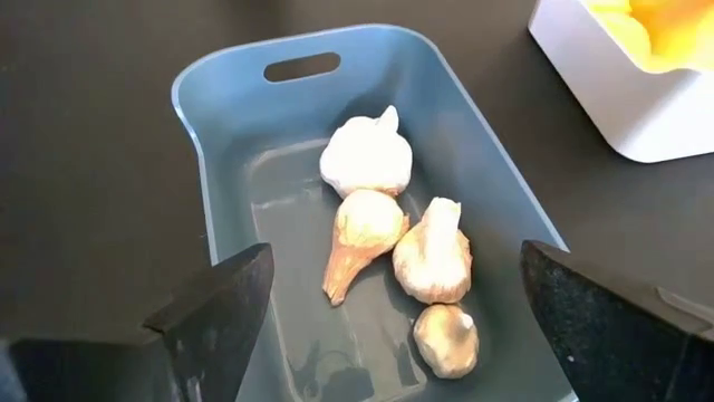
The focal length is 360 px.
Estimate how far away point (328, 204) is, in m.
0.24
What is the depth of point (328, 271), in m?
0.20
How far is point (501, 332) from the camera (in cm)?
18.3
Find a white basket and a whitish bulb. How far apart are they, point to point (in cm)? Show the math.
White basket: at (650, 109), depth ≈ 23.5 cm
Whitish bulb: at (365, 158), depth ≈ 21.4 cm
Offset across the image ≈ 19.0 cm
Depth offset = 23.5 - 21.4 = 2.1 cm
Total distance = √(offset across the image² + depth offset²) = √(19.0² + 2.1²) = 19.1 cm
